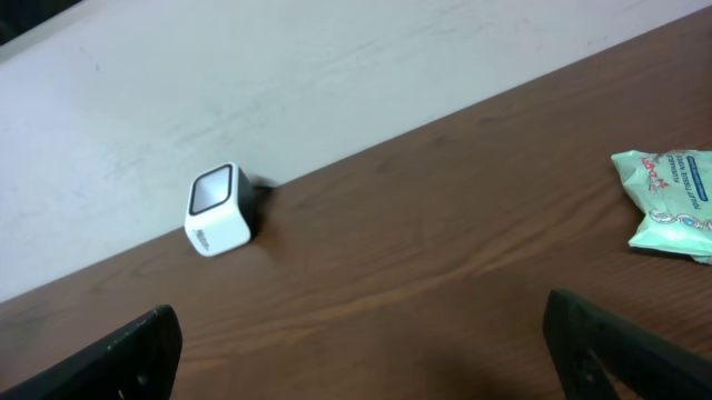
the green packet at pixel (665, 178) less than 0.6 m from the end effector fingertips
Yep

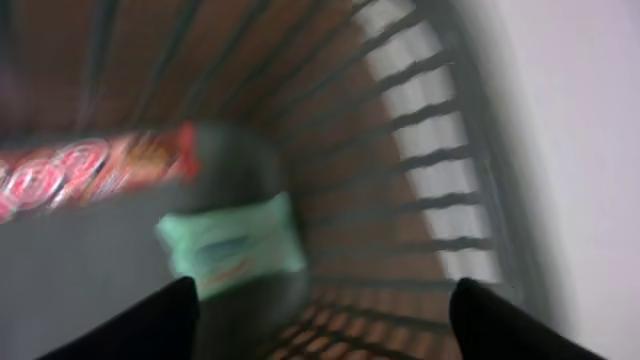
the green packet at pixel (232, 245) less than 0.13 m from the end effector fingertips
Nope

